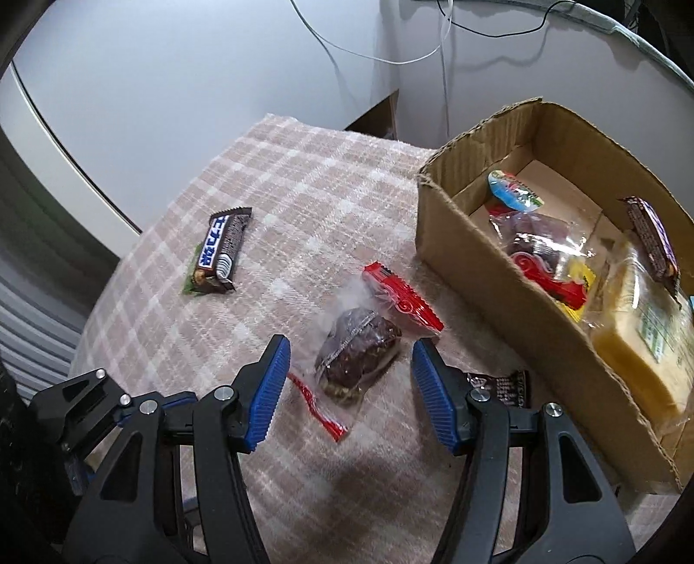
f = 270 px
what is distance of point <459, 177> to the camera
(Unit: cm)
13.7cm.
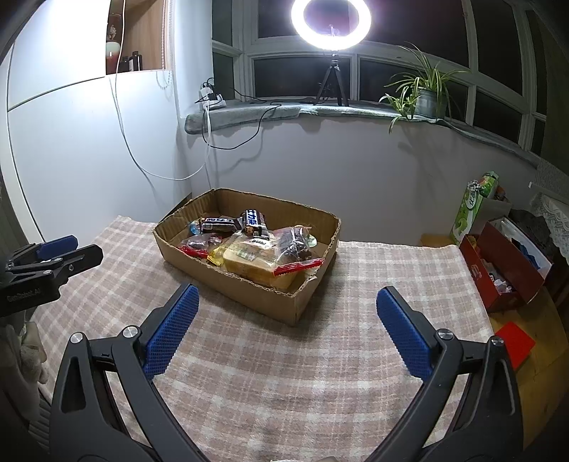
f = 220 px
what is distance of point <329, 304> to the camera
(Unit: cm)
26.8cm.
